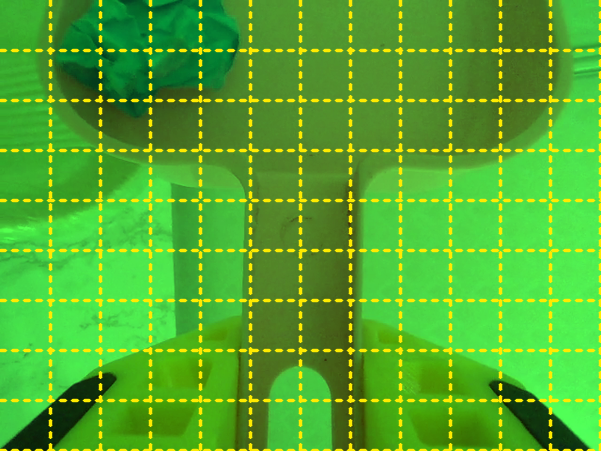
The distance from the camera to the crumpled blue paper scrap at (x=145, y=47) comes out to 106mm.
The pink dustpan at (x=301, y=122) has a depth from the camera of 120mm.
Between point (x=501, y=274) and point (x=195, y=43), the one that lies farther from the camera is point (x=501, y=274).
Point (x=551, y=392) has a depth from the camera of 551mm.
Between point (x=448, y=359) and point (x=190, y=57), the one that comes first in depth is point (x=448, y=359).
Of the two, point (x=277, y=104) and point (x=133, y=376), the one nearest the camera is point (x=133, y=376).
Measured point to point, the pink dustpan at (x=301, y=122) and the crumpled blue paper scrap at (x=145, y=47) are 51mm apart.
